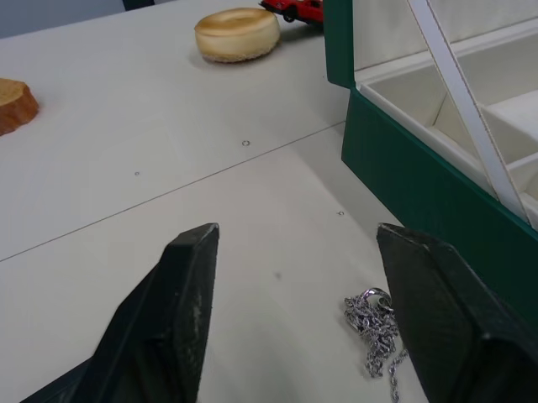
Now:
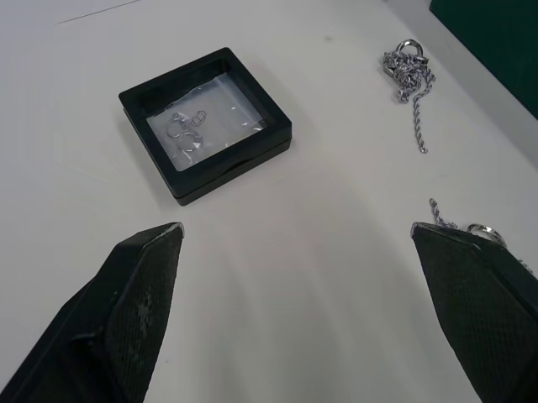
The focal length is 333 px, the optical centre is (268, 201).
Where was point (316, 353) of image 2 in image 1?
out of view
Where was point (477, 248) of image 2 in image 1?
on the gripper
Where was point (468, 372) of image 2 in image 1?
on the gripper
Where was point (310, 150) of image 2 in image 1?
out of view
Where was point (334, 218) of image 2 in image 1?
out of view
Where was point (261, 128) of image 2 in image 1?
out of view
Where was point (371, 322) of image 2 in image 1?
out of view
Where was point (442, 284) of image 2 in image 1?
on the gripper
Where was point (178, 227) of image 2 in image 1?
on the gripper
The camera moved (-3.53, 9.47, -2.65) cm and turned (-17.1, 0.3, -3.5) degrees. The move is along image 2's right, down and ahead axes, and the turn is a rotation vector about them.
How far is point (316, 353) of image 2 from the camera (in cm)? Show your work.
In image 1: out of view, so can't triangulate
Depth by eye ≈ 14.1 cm
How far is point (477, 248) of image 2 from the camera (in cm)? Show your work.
In image 1: it moves with the camera, so can't triangulate
Depth by eye ≈ 7.3 cm
